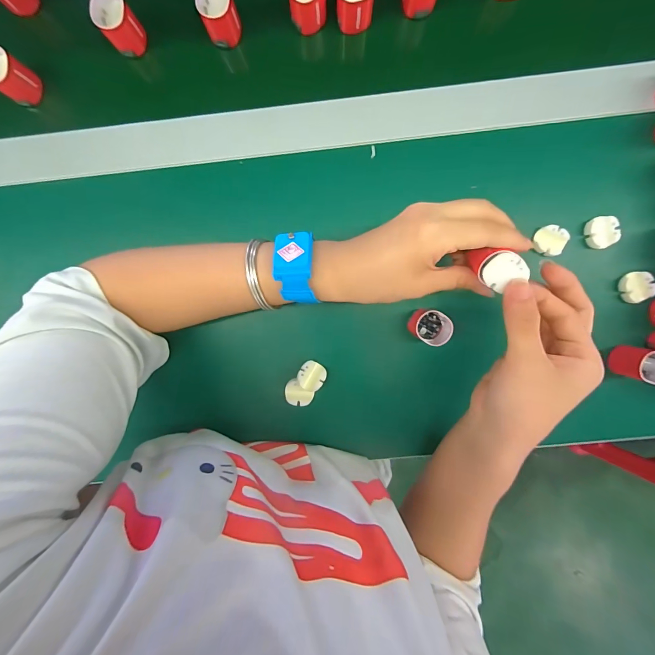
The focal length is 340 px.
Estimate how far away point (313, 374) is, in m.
0.316
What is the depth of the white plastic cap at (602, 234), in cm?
30.4
